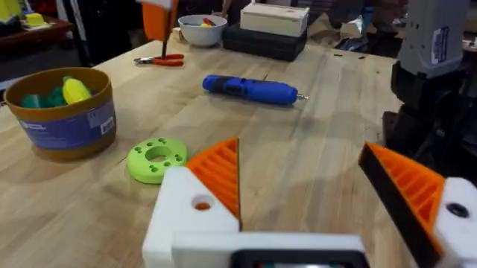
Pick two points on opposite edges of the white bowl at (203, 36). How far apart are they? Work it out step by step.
True size ≈ 12.3 cm
Edge pixels: (181, 30), (222, 30)
Apparent size = 222 − 181 = 41 px
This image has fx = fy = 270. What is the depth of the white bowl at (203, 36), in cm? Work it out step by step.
Distance from the camera = focal length × true size / apparent size = 270 × 12.3 / 41 = 81.0 cm
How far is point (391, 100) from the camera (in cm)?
62.3
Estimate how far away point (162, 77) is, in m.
0.670
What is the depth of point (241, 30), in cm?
82.3
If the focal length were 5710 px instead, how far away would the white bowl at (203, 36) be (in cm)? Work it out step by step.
Distance from the camera = focal length × true size / apparent size = 5710 × 12.3 / 41 = 1713.0 cm
